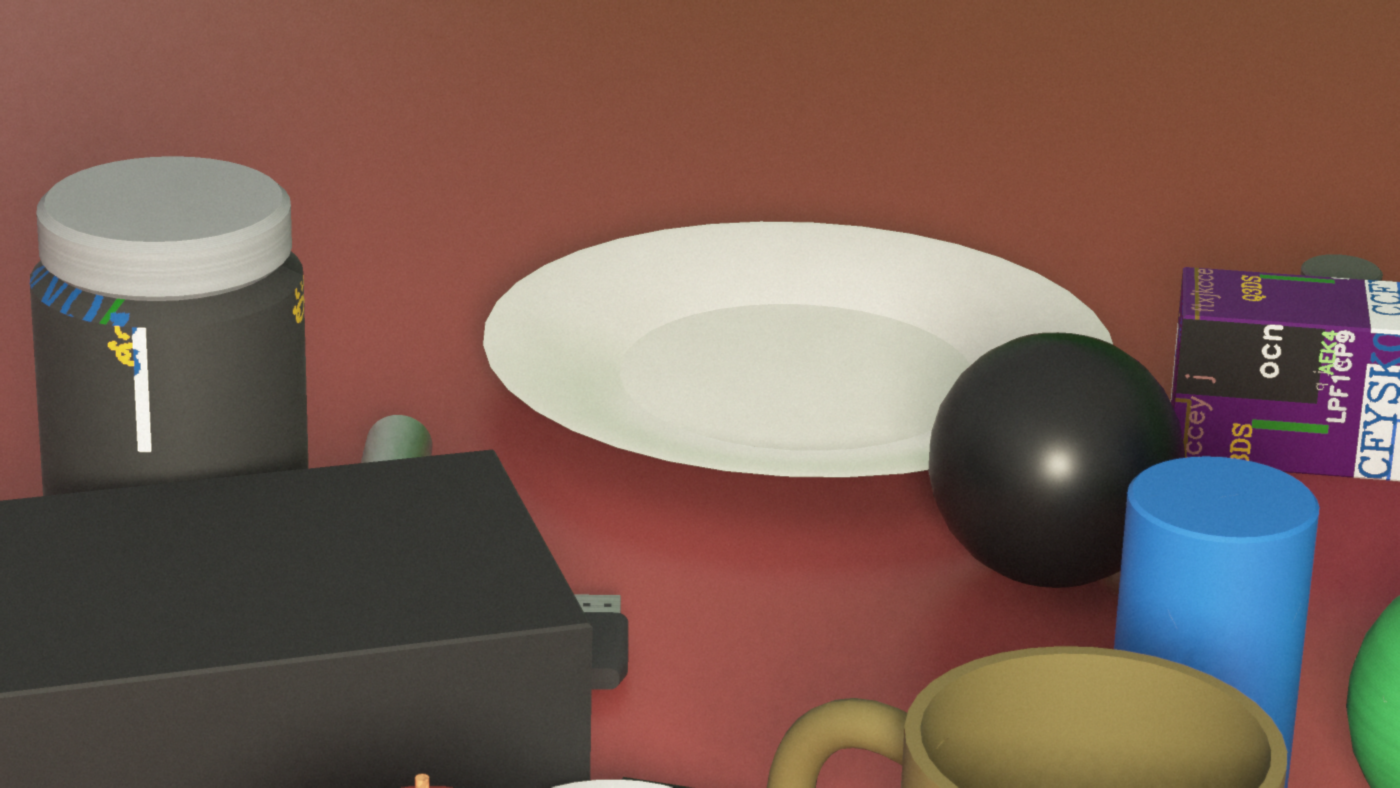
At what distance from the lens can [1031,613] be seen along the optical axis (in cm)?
86.2

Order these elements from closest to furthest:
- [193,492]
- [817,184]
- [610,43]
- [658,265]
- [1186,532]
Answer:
[1186,532]
[193,492]
[658,265]
[817,184]
[610,43]

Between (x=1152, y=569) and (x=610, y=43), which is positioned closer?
(x=1152, y=569)

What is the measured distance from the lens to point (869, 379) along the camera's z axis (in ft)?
3.223

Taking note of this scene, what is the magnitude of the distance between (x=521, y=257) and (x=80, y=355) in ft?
0.951

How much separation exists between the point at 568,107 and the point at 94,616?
499 mm

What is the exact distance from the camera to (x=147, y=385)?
0.797 metres

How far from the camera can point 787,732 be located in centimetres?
67.9

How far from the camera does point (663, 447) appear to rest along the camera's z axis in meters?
0.914

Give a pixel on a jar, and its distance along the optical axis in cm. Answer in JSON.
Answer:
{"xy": [167, 326], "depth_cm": 79.1}

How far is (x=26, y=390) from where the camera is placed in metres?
0.970

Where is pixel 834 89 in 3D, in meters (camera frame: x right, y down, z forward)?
(0.049, -0.111, 1.226)

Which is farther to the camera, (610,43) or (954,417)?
(610,43)

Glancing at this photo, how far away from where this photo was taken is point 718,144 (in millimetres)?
1170

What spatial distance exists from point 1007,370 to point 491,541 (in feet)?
0.505

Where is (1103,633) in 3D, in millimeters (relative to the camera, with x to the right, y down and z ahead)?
(103, 61, 853)

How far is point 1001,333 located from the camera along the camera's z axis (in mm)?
1002

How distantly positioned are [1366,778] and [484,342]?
31.9cm
